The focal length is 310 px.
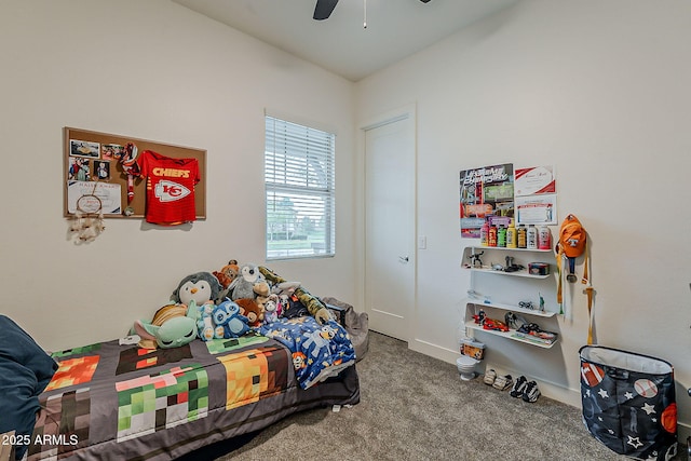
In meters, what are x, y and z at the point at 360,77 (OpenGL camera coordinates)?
(0.17, 1.83, -3.69)

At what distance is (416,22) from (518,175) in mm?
1579

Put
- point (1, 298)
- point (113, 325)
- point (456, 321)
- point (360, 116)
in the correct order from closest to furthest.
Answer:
point (1, 298), point (113, 325), point (456, 321), point (360, 116)

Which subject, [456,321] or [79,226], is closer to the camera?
[79,226]

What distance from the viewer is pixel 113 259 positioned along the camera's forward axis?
7.34 feet

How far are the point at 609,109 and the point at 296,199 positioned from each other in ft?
8.74

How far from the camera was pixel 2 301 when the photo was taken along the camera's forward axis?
1891mm

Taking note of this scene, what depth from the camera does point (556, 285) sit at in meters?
2.26

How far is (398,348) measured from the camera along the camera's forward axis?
10.5 feet

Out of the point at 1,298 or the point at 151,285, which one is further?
the point at 151,285

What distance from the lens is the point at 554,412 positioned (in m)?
2.08

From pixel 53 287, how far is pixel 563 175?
3.59m

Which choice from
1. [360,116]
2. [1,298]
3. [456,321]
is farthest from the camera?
[360,116]

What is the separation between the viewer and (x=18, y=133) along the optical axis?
75.7 inches

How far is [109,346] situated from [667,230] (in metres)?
3.59

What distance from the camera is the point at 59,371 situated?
1.69 m

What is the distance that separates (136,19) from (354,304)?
11.1 feet

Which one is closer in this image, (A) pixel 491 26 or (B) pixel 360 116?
(A) pixel 491 26

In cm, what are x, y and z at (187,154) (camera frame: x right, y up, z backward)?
(-131, 63, -256)

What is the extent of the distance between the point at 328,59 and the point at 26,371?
3.37 meters

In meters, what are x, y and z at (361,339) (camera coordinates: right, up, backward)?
(0.15, -1.05, -2.97)

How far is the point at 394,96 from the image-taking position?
3.37 meters

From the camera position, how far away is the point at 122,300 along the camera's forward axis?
2275mm
